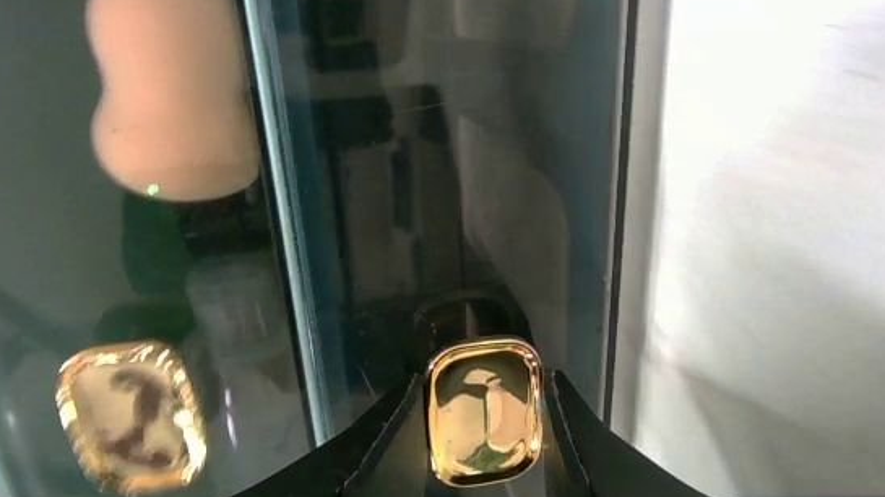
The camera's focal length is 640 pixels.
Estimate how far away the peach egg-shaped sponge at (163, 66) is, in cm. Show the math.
Real size ≈ 3.2 cm
Edges: (100, 75), (242, 55)
Size in the image = √((242 - 100)² + (75 - 55)²) = 143 px
Distance = focal length × real size / size in the image = 640 × 3.2 / 143 = 14.3 cm
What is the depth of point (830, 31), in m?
0.091
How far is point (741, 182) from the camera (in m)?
0.116
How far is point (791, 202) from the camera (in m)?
0.103
